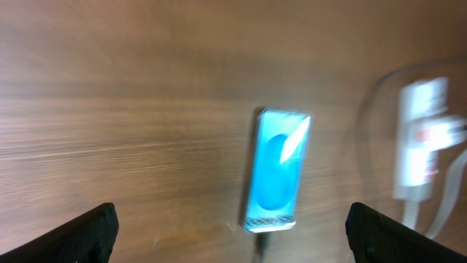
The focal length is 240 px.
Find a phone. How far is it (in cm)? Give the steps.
Pixel: (284, 125)
Edge pixels: (269, 230), (285, 110)
Size in the image = sqrt((285 - 269)^2 + (230 - 110)^2) = 121 px
Actual size: about 14.7 cm
Distance from the camera = focal length * actual size / size in the image = 240 * 14.7 / 121 = 29.2 cm
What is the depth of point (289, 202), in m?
0.296
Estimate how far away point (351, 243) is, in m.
0.093
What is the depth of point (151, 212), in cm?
23.1
